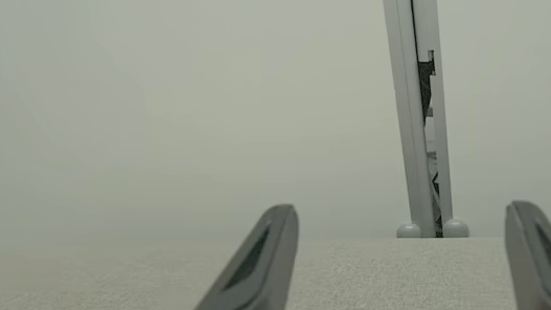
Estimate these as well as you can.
depth from camera for pixel (545, 184)
Report lengths in centimeters. Number only.
Answer:
67.8
depth from camera for pixel (25, 45)
Report lengths in centimeters. Number only.
Answer:
87.6
depth from camera for pixel (274, 297)
Report lengths in centimeters. Number only.
Answer:
8.9
depth from camera for pixel (419, 20)
Report lengths in centimeters. Number only.
Answer:
66.5
depth from camera for pixel (108, 108)
Report lengths in centimeters. Number only.
Answer:
87.1
